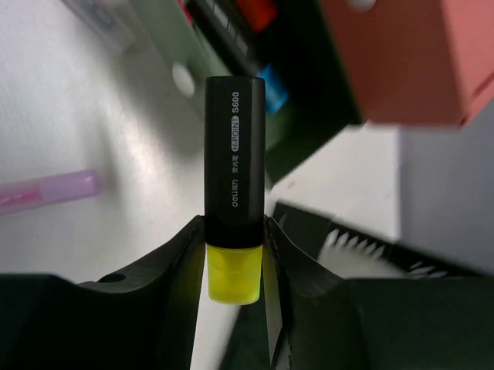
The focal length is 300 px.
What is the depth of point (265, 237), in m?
0.117
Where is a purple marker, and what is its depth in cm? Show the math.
Position in the image: (28, 194)
Opposite edges: (46, 177), (51, 203)
Apparent size = sqrt((51 - 46)^2 + (203 - 177)^2) = 26 px
True size: about 2.2 cm
Distance = focal length * true size / apparent size = 300 * 2.2 / 26 = 25.4 cm
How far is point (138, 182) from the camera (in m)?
0.299
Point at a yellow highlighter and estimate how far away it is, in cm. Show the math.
Position in the image: (235, 119)
Opposite edges: (235, 76), (235, 304)
Apparent size = 304 - 76 = 228 px
True size: about 9.6 cm
Distance = focal length * true size / apparent size = 300 * 9.6 / 228 = 12.6 cm
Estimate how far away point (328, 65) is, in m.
0.243
